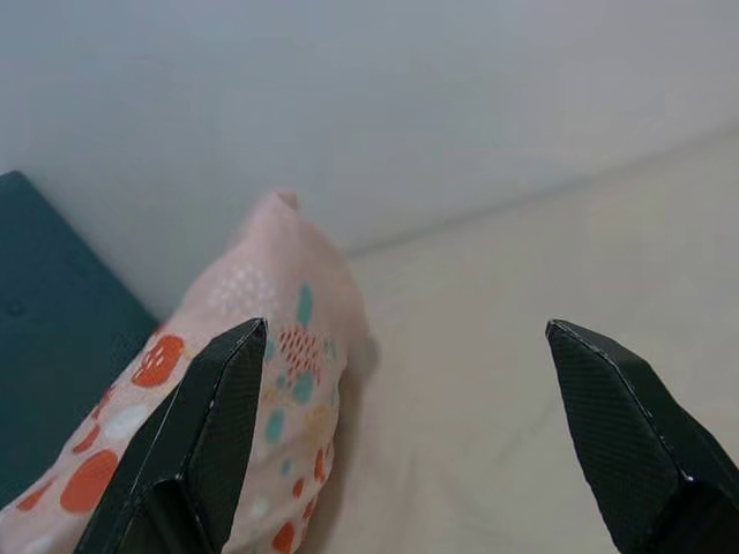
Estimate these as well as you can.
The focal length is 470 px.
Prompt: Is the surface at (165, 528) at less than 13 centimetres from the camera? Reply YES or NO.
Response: YES

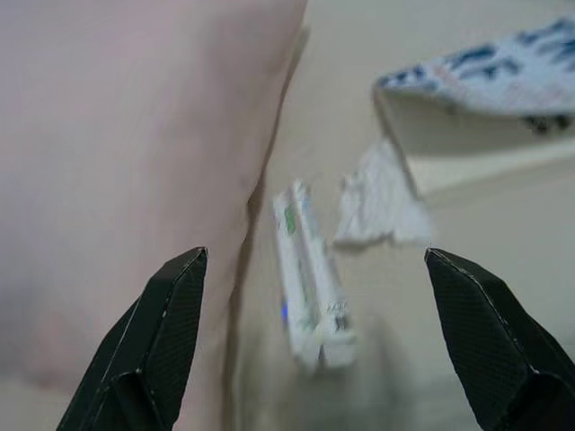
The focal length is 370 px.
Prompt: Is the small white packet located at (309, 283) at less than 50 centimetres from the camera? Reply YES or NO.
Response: YES

